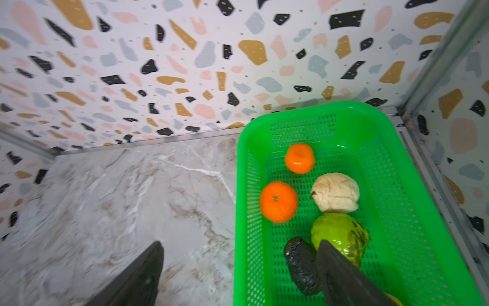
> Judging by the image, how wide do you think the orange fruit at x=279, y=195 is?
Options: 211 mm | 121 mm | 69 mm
69 mm
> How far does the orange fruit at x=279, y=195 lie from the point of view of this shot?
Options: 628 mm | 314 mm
314 mm
